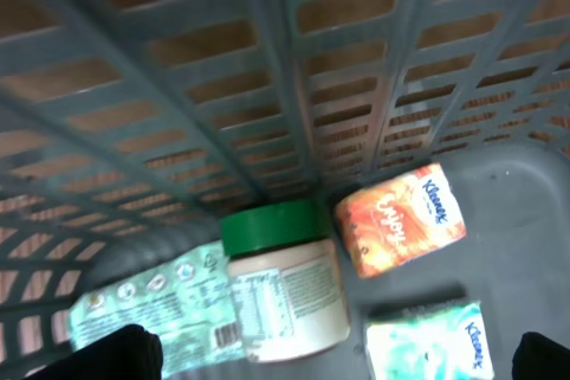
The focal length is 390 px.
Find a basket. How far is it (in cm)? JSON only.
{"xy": [157, 114], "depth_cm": 12.2}
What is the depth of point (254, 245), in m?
0.21
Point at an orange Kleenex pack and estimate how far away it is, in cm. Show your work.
Pixel: (401, 219)
Edges: (344, 243), (453, 196)
Apparent size = √((453 - 344)² + (243 - 196)²) = 119 px
Real size ≈ 7.8 cm
Depth = focal length · real size / apparent size = 390 · 7.8 / 119 = 25.6 cm
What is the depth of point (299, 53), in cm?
10.9
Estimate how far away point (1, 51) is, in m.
0.08
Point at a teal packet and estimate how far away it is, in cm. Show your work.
Pixel: (428, 350)
Edges: (371, 362), (485, 338)
Apparent size = √((485 - 371)² + (362 - 338)²) = 116 px
Real size ≈ 7.5 cm
Depth = focal length · real size / apparent size = 390 · 7.5 / 116 = 25.2 cm
